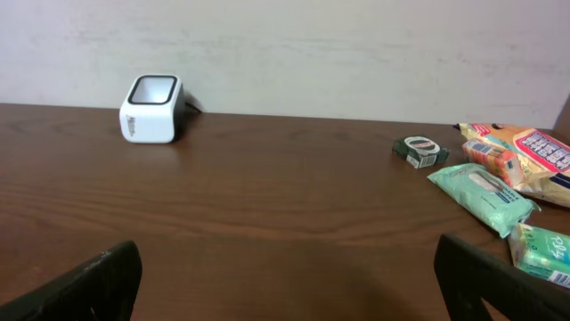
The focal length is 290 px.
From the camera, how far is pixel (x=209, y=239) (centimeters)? Approx. 31.8 cm
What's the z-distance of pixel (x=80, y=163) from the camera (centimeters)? Approx. 44.0 cm
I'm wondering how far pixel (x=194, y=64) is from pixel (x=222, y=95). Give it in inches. Approx. 3.2 in
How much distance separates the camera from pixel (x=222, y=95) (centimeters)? Approx. 60.4 cm
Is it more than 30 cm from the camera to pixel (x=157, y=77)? Yes
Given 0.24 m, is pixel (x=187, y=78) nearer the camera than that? No
